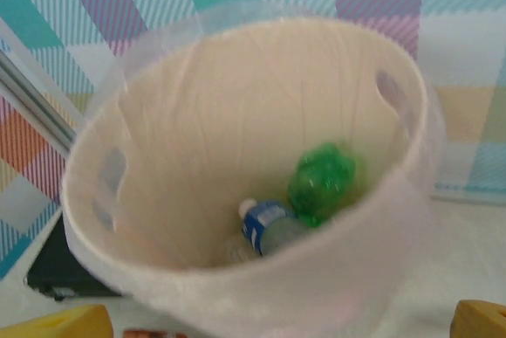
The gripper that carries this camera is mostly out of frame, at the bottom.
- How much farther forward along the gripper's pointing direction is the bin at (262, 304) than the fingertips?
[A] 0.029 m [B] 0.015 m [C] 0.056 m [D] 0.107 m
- [C]
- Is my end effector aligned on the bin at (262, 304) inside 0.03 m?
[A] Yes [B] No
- [B]
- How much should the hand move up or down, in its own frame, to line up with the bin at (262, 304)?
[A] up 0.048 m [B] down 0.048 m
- [B]
